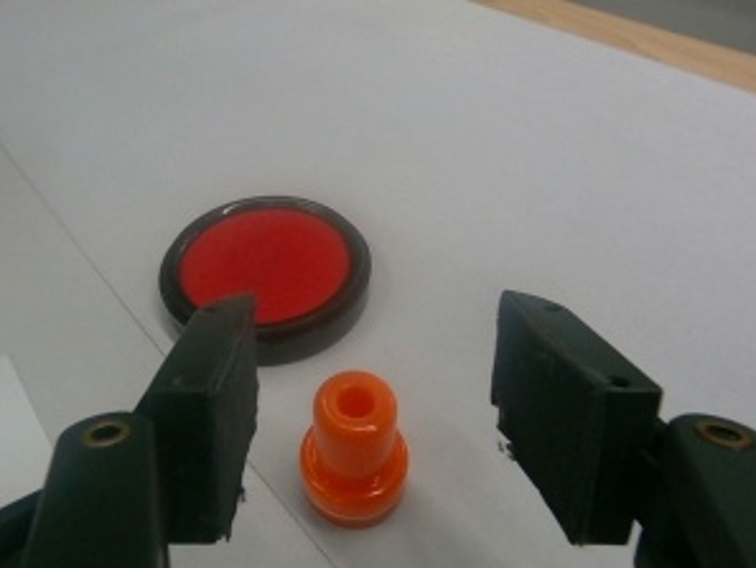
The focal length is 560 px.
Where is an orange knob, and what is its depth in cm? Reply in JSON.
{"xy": [352, 457], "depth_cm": 11.8}
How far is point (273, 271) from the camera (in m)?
0.18
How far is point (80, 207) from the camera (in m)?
0.23
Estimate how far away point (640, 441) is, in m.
0.07
